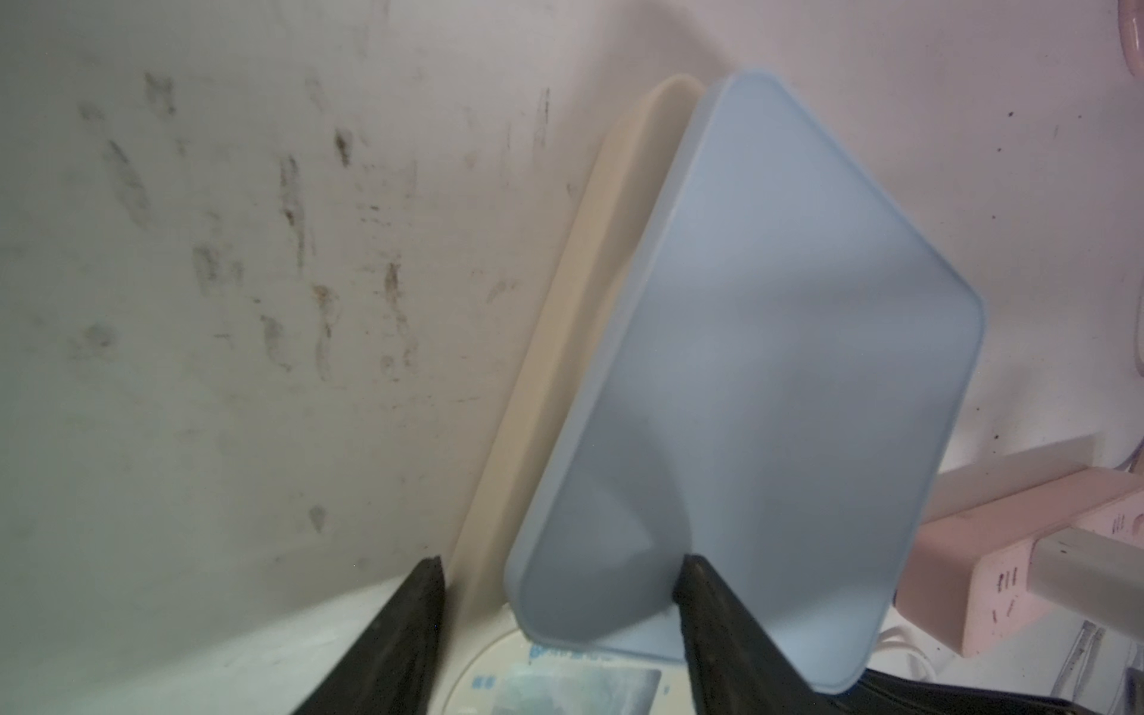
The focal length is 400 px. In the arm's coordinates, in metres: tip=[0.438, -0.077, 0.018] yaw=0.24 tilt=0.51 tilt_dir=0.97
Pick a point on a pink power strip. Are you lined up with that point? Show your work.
Pink power strip: at (963, 597)
Going straight down, the gripper lands at: (565, 579)
Error right in the image ≈ 0.176 m
Error up in the image ≈ -0.055 m
Image right, in the arm's axes = (cos(yaw), sin(yaw)) = (cos(0.24), sin(0.24)) = (0.971, 0.238)
Image up, in the arm's axes = (-sin(yaw), cos(yaw)) = (-0.238, 0.971)
Move = error right × image right + error up × image up = 0.176 × (0.971, 0.238) + (-0.055) × (-0.238, 0.971) = (0.184, -0.012) m
Goal = tip + move = (0.438, -0.077) + (0.184, -0.012) = (0.622, -0.089) m
Distance to move = √(0.184² + (-0.012)²) = 0.184 m
Lined up (within 0.02 m)? 0.184 ≥ 0.02, so no
